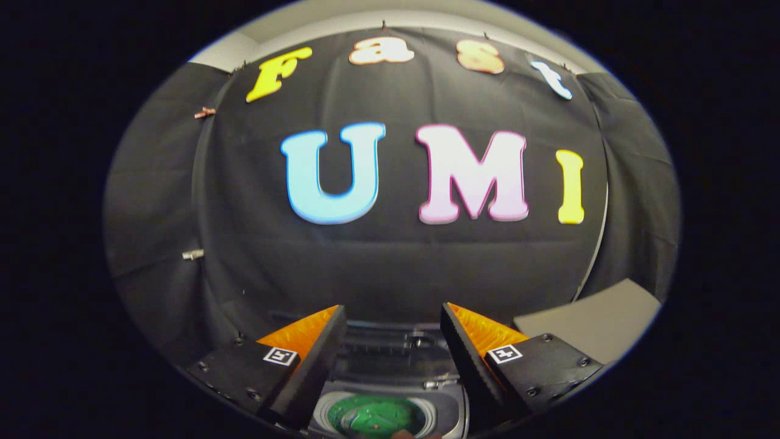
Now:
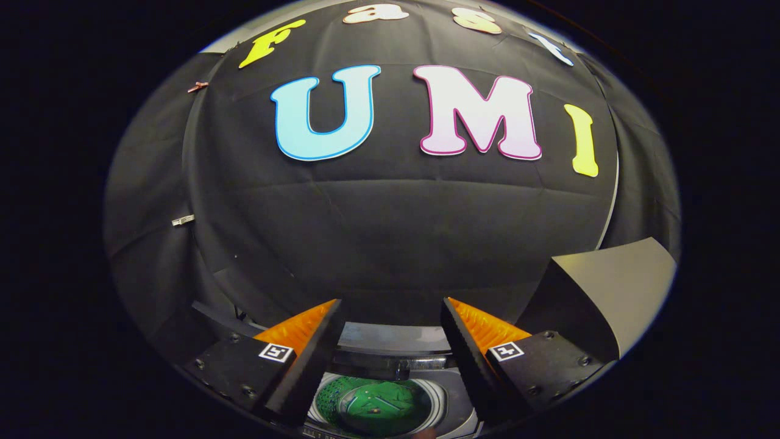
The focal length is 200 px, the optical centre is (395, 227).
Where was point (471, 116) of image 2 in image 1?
[466, 181]
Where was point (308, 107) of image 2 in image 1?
[317, 166]
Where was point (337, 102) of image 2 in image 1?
[345, 163]
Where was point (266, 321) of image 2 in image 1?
hidden
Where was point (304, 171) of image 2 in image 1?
[315, 229]
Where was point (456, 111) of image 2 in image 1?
[452, 177]
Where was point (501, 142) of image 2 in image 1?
[491, 205]
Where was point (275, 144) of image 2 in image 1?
[288, 202]
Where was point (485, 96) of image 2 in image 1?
[480, 159]
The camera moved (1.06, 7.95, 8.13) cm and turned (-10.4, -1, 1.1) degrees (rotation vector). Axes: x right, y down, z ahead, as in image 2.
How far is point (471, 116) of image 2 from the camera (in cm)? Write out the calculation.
Match in image 1: (466, 181)
Lens distortion: too large to triangulate
Depth: about 40.0 cm
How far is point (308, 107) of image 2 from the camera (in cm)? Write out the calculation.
Match in image 1: (317, 166)
Lens distortion: too large to triangulate
Depth: about 39.0 cm
